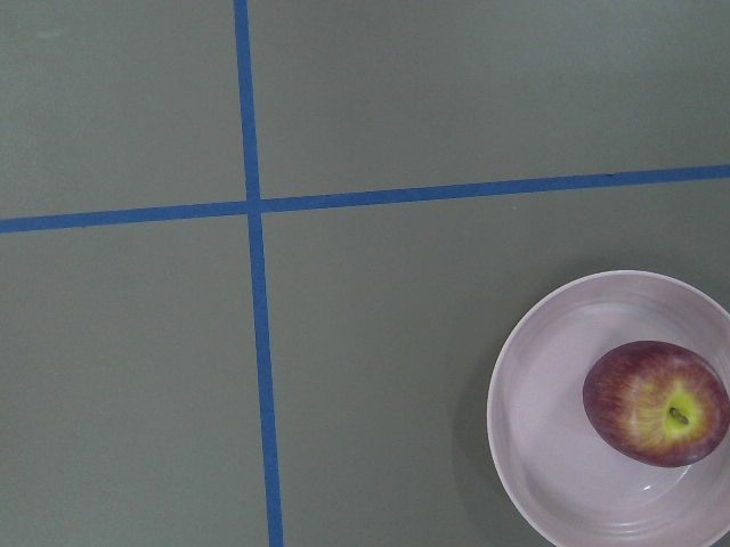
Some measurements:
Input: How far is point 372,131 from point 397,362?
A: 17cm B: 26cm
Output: A
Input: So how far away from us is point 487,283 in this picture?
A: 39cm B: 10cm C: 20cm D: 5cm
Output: A
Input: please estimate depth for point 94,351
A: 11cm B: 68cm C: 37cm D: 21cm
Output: C
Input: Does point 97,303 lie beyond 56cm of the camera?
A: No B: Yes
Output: A
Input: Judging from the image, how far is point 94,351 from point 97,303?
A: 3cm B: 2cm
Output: A
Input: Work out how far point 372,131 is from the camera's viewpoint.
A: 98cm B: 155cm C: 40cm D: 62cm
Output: C
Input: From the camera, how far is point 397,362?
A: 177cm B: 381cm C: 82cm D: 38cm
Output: D
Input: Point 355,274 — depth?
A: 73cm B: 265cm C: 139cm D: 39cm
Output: D
